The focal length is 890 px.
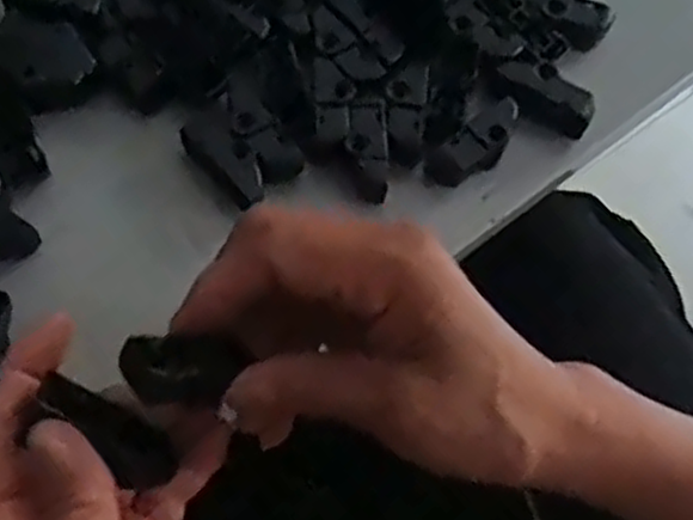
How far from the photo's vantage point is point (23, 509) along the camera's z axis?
25.9 cm

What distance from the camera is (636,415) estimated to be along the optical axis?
0.984 feet

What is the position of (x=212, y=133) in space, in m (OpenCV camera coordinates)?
(-0.057, -0.053, 0.373)

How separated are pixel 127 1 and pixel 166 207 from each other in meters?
0.103

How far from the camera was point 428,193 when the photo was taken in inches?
15.02

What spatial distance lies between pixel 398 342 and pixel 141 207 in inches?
6.07

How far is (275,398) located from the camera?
279 millimetres

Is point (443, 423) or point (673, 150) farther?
point (673, 150)

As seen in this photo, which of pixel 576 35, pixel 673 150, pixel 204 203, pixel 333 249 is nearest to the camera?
pixel 333 249

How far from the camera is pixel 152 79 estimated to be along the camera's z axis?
0.381m

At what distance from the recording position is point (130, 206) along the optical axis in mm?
370

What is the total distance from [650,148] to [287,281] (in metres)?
0.875

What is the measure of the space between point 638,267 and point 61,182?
0.339 meters

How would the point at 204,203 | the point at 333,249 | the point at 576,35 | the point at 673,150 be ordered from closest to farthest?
the point at 333,249
the point at 204,203
the point at 576,35
the point at 673,150

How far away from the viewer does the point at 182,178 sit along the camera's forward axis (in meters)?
0.371

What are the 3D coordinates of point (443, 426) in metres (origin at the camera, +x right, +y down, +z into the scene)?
(0.028, 0.048, 0.266)

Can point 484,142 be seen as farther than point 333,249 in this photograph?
Yes

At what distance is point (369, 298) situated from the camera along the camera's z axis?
0.850 ft

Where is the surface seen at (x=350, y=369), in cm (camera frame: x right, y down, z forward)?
(0.1, 3.3, 27.3)

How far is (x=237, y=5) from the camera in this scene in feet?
1.323

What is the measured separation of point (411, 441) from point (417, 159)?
0.149 metres

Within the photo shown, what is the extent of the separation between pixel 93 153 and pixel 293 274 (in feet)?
0.509

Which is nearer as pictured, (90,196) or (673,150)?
(90,196)
